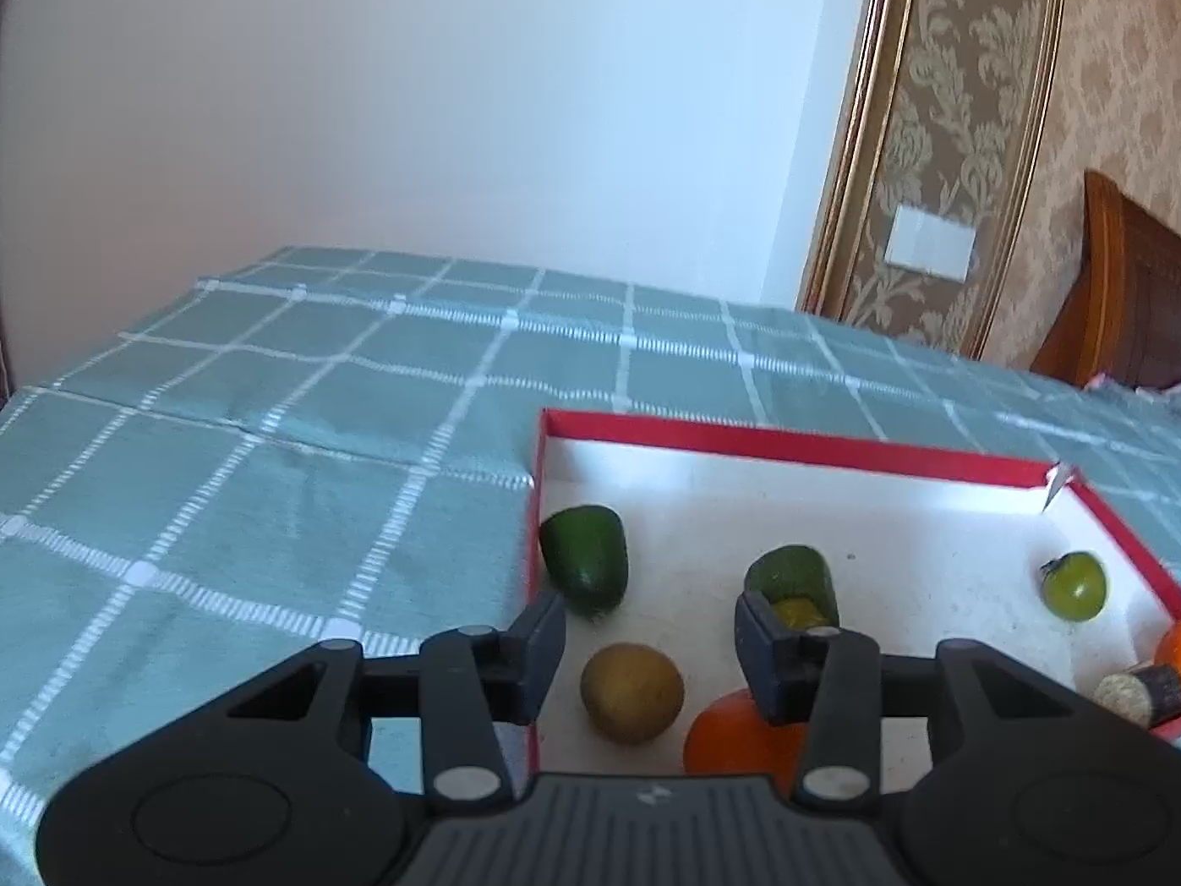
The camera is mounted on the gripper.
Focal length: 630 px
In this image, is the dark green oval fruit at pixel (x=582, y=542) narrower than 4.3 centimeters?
yes

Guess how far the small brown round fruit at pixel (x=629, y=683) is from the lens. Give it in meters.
0.164 meters

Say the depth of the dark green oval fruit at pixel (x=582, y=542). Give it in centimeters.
21.0 centimeters

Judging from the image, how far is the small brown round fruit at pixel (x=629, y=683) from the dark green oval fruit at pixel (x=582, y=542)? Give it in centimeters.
5.9 centimeters

